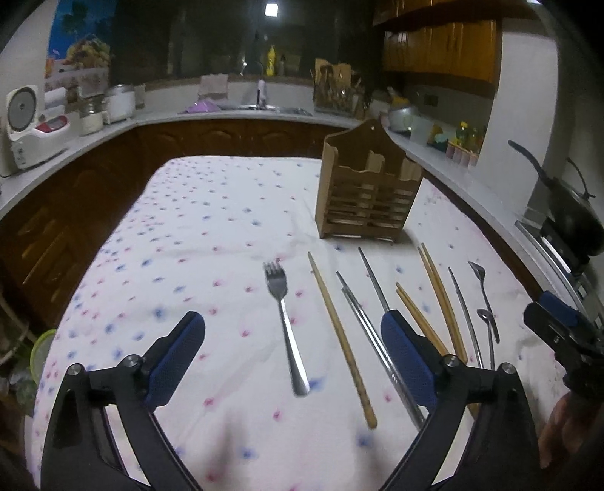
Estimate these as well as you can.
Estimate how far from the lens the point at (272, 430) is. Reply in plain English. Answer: Roughly 14.5 cm from the viewpoint.
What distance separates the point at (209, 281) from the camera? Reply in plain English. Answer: Depth: 26.2 cm.
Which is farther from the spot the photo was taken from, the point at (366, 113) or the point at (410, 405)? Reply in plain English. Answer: The point at (366, 113) sits farther back.
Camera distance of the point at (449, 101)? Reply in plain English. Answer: Roughly 105.0 cm from the viewpoint.
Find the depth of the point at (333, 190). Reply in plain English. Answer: About 30.9 cm.
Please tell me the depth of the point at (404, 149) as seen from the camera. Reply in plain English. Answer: It's 85.8 cm away.
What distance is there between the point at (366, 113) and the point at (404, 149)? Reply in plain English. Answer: It comes to 80.6 cm.
